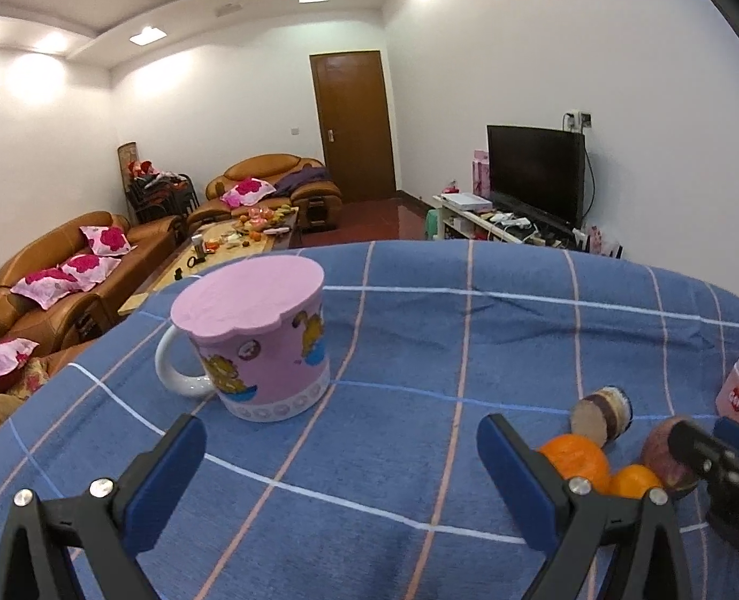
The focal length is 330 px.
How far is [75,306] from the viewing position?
126.4 centimetres

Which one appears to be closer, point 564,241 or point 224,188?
point 564,241

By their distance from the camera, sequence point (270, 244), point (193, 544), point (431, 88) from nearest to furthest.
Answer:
point (193, 544) < point (270, 244) < point (431, 88)

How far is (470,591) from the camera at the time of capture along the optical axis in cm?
9.6

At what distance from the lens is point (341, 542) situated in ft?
0.41

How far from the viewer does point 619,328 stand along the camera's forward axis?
205 millimetres

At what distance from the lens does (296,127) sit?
362.8cm

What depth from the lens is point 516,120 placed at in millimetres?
1680

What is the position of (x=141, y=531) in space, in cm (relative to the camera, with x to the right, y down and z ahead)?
(-5.2, 5.4, 4.8)

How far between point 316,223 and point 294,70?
2176 millimetres

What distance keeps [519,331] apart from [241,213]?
9.280 feet

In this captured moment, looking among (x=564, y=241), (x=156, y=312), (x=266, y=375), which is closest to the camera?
(x=266, y=375)

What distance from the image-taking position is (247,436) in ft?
0.62

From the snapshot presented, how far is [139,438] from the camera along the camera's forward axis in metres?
0.18

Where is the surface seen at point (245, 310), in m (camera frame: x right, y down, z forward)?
(-0.068, 0.005, 0.170)

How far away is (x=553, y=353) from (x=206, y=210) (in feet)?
10.74

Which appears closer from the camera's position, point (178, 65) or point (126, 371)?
point (126, 371)

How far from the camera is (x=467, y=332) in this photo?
24.4 centimetres

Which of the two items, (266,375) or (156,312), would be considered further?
(156,312)

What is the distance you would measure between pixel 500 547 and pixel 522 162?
6.055ft

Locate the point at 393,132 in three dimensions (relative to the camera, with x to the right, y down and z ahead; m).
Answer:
(0.349, -2.218, 3.947)

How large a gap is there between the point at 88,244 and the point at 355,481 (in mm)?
3138
